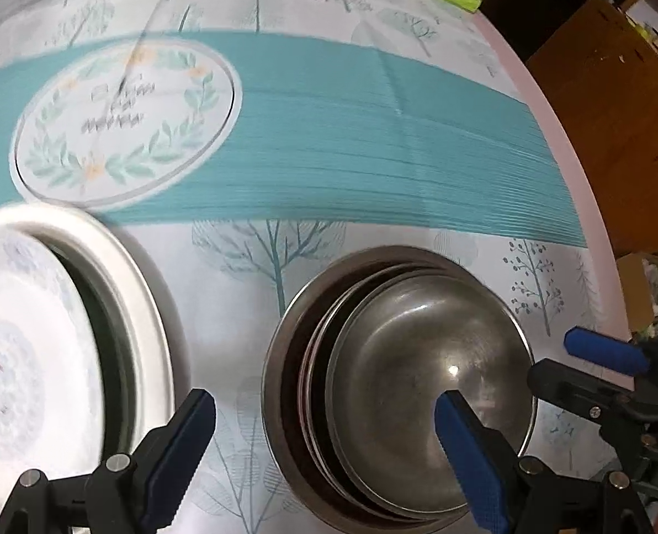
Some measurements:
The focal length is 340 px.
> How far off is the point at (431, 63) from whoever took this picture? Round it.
14in
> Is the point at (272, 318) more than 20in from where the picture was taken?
no
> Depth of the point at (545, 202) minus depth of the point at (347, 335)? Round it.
8in
